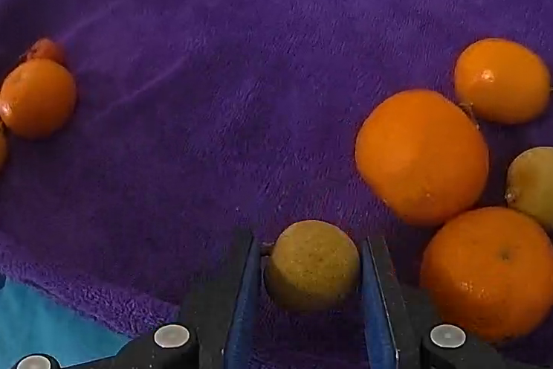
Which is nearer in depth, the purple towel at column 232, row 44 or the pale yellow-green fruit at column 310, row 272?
the pale yellow-green fruit
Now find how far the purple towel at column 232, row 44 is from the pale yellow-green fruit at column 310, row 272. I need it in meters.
approximately 0.130 m
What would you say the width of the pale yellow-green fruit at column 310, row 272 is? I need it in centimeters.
approximately 2.3 cm
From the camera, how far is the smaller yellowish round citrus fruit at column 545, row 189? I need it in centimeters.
approximately 12.5 cm
